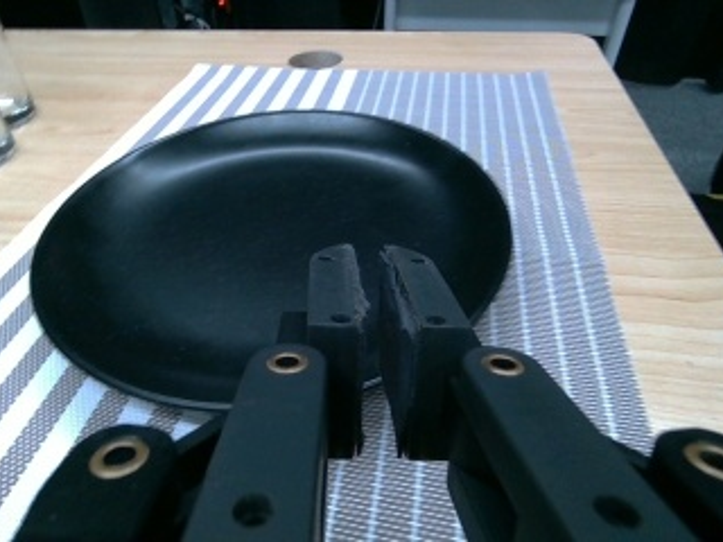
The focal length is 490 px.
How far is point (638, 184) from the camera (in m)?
0.277
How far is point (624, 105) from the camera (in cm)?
35.0
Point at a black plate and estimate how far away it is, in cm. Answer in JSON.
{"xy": [179, 242], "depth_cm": 24.4}
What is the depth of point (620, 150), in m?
0.305
